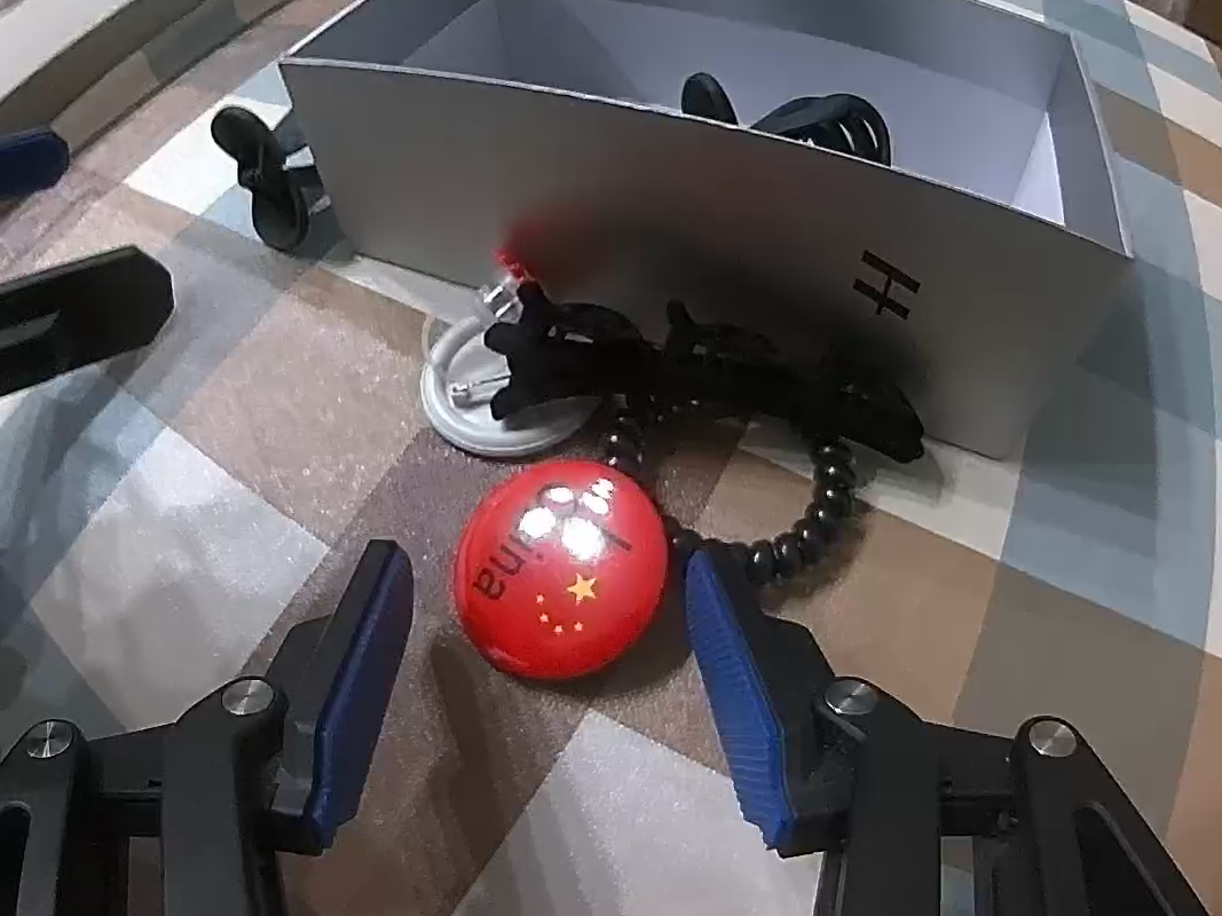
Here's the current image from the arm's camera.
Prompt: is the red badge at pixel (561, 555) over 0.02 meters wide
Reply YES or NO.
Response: YES

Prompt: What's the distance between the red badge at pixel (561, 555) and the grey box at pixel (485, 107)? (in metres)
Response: 0.087 meters

